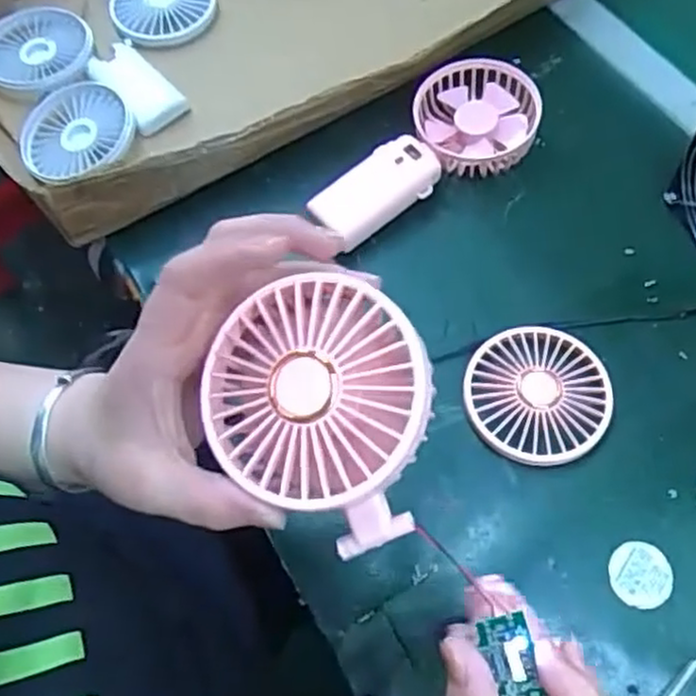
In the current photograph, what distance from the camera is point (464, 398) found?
44.8 cm

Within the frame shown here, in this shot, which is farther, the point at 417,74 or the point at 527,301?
the point at 417,74

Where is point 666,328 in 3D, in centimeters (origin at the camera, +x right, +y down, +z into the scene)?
(20.7, -1.3, 46.8)

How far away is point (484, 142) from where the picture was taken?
52.0 cm

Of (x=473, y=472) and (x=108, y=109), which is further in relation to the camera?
(x=108, y=109)

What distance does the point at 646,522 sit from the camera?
412 millimetres

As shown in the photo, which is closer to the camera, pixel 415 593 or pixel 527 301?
pixel 415 593

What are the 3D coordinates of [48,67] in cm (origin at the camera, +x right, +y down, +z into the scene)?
(-23.6, -22.1, 57.5)

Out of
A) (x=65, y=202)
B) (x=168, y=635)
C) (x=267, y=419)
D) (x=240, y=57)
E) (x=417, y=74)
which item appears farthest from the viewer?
(x=240, y=57)

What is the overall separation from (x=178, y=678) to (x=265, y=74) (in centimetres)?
60.0

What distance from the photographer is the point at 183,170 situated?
495 mm

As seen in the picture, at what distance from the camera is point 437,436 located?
1.455 ft

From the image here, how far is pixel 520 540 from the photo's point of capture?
16.20 inches

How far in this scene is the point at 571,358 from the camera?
0.450 meters

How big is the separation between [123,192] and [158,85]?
4.68 inches

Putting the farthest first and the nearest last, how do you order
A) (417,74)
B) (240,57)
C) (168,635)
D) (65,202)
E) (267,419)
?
1. (240,57)
2. (417,74)
3. (65,202)
4. (168,635)
5. (267,419)

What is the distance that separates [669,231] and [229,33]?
0.468 m

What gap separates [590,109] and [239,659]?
485mm

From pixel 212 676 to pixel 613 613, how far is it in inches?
9.27

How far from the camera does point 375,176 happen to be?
50.2 centimetres

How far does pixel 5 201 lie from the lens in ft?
3.897

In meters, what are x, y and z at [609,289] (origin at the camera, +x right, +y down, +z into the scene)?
(0.176, -0.040, 0.484)

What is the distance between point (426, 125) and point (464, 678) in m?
0.390
